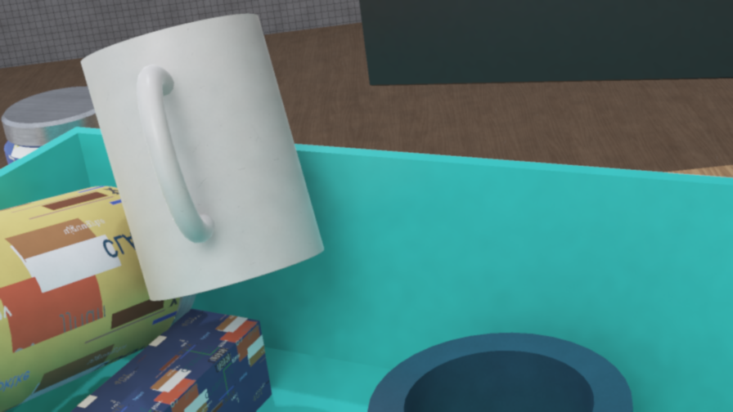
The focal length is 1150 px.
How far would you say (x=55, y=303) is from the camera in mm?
478

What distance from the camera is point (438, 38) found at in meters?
0.627

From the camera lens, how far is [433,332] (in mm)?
559

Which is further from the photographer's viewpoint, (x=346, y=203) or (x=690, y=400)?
(x=346, y=203)

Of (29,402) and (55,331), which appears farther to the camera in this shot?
(29,402)

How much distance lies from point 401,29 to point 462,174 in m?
0.146

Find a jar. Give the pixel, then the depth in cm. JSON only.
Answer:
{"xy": [71, 293], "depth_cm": 48.6}

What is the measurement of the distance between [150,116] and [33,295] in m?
0.093

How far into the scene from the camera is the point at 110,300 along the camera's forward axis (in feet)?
1.659

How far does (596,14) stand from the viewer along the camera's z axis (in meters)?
0.597

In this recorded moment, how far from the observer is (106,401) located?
1.659 feet

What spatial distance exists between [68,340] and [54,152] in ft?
0.477

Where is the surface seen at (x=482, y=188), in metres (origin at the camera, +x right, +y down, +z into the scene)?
(0.051, -0.008, 0.512)

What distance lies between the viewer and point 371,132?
2.967m

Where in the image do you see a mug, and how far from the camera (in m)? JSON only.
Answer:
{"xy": [212, 151], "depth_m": 0.476}

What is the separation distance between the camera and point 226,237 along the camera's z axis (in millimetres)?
477

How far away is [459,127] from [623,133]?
1.363ft

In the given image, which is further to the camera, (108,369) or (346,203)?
(108,369)

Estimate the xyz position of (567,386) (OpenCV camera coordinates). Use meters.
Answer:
(0.085, 0.076, 0.485)
